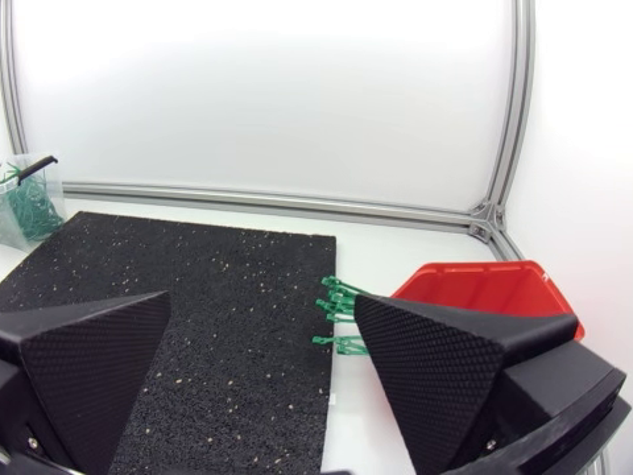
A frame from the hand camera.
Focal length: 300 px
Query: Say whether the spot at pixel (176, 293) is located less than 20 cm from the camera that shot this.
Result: no
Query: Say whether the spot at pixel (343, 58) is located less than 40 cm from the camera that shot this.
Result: no
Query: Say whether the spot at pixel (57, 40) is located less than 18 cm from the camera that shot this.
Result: no
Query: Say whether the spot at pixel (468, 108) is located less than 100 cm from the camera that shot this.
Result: yes
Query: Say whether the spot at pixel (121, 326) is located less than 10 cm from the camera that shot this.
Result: yes
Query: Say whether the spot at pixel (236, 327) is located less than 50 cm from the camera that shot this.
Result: yes
